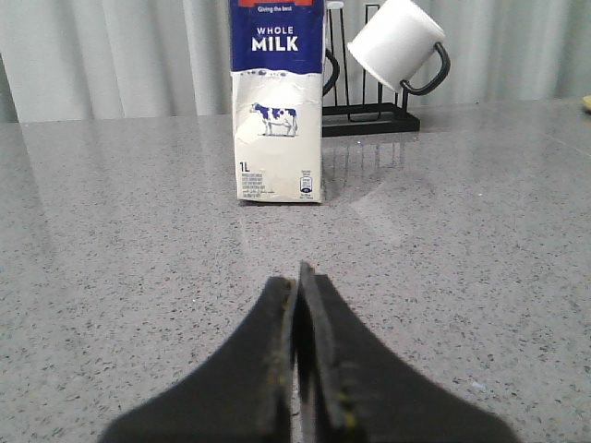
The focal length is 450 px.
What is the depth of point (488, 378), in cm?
20.5
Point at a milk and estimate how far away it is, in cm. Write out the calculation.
Pixel: (278, 102)
Endpoints: (232, 101), (321, 101)
Apparent size = 321 - 232 = 89 px
Real size ≈ 7.1 cm
Distance = focal length · real size / apparent size = 450 · 7.1 / 89 = 35.9 cm
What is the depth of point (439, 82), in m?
0.548
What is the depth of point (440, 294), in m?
0.265
